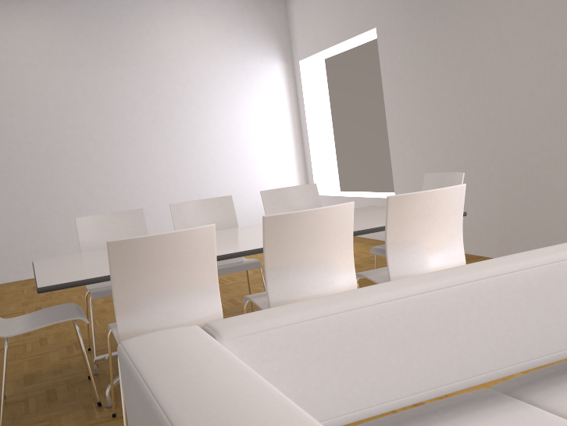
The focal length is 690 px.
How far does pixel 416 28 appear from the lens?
691cm

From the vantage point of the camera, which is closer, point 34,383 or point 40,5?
point 34,383

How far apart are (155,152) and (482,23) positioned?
499cm

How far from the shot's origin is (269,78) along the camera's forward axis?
995 cm

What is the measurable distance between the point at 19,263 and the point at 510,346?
8200 mm

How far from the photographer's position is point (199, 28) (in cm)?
956

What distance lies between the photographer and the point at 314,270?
336cm

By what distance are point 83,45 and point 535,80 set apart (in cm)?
595

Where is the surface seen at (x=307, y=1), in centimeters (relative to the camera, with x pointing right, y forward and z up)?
(32, 928, 286)

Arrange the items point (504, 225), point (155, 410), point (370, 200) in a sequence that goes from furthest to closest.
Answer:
1. point (370, 200)
2. point (504, 225)
3. point (155, 410)

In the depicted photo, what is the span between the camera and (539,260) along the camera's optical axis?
5.77 feet

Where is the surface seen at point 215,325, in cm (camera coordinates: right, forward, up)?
(-15, 153, -25)

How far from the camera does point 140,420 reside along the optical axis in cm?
128

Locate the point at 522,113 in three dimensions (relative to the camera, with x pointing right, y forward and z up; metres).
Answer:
(1.98, 5.64, 0.82)

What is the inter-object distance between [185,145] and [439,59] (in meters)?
4.13

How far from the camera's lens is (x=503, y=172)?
598cm

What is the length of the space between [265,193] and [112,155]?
445 cm

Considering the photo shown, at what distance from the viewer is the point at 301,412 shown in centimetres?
97

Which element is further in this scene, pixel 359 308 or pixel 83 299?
pixel 83 299

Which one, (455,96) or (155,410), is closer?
(155,410)

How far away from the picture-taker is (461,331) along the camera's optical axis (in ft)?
5.36

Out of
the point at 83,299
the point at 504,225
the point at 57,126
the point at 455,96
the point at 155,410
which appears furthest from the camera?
the point at 57,126

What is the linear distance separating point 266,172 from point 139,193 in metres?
1.82
